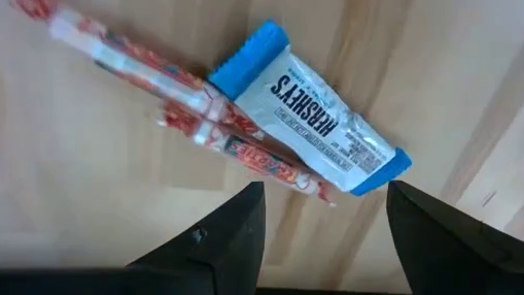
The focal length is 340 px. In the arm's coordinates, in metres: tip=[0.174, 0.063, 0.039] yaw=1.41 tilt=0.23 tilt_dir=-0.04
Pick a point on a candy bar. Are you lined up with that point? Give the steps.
Candy bar: pixel (306, 123)
Spot straight below the gripper: (327, 137)
Error right in the image ≈ -0.009 m
Error up in the image ≈ 0.008 m
Image right, in the arm's axes = (cos(yaw), sin(yaw)) = (cos(1.41), sin(1.41)) = (0.160, 0.987)
Image up, in the arm's axes = (-sin(yaw), cos(yaw)) = (-0.987, 0.160)
Move = error right · image right + error up · image up = -0.009 · (0.160, 0.987) + 0.008 · (-0.987, 0.160) = (-0.009, -0.008) m
Target = tip + move = (0.174, 0.063) + (-0.009, -0.008) = (0.165, 0.055) m
Distance to move = √((-0.009)² + (-0.008)²) = 0.012 m
Lined up (within 0.02 m)? 0.012 < 0.02, so yes
